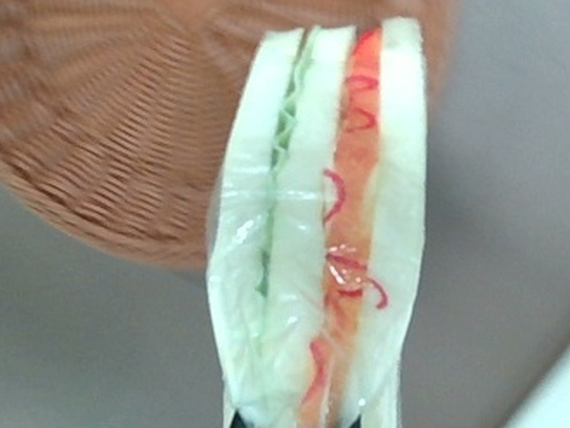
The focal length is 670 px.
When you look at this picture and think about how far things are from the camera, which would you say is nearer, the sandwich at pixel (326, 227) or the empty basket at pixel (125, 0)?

The sandwich

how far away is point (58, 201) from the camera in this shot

40.9cm

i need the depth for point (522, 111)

38.7cm

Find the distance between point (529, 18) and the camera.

37.2cm

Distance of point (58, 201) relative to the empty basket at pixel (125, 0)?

12.5cm

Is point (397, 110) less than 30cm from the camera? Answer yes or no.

Yes

